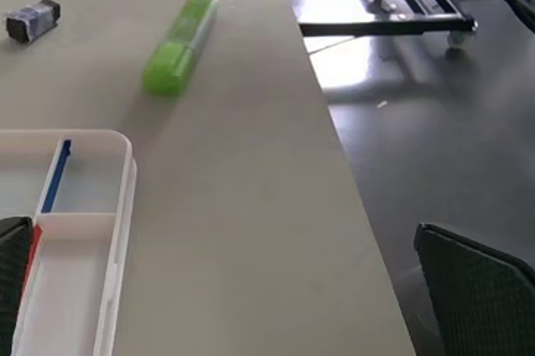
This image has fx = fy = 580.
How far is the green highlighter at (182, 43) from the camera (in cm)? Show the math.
Real size ≈ 2.4 cm
Endpoints: (166, 35), (200, 52)
Size in pixels = √((200 − 166)² + (52 − 35)²) = 38 px
Distance from the camera = focal length × real size ÷ size in pixels = 580 × 2.4 ÷ 38 = 36.6 cm
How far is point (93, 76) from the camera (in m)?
0.363
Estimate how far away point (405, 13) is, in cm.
155.4
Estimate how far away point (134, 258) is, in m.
0.259
